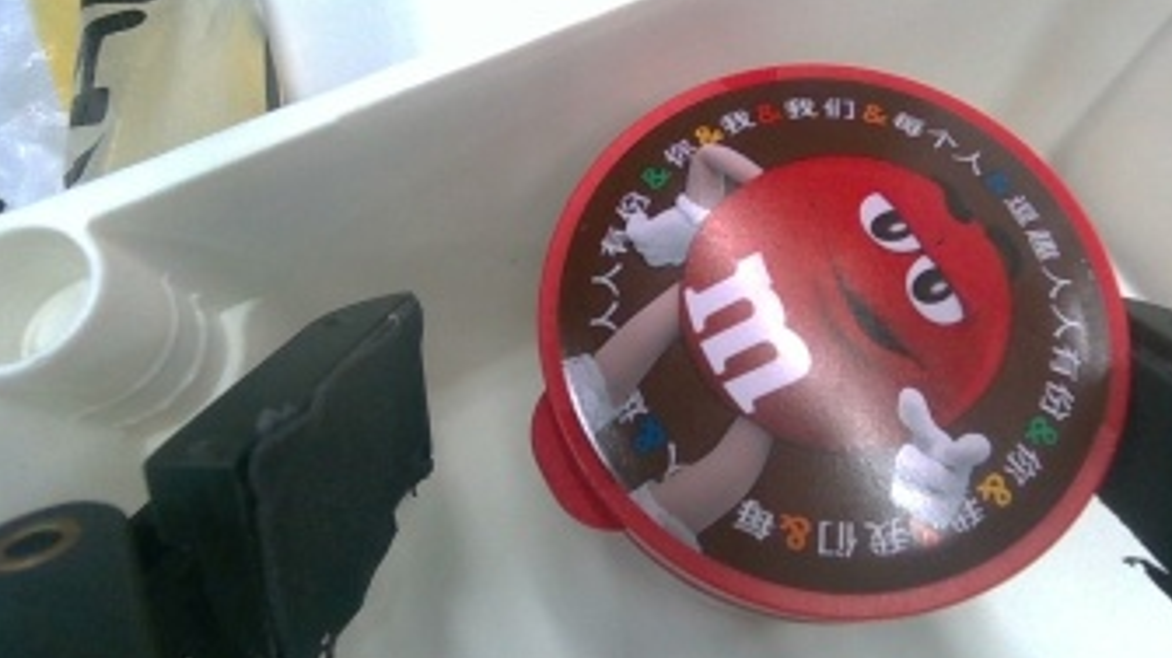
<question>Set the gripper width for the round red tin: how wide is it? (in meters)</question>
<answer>0.061 metres.</answer>
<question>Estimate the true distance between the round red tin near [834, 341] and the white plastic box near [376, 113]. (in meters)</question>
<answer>0.058 metres.</answer>
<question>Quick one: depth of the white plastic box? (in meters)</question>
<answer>0.088 metres.</answer>
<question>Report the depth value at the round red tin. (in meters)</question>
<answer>0.079 metres.</answer>
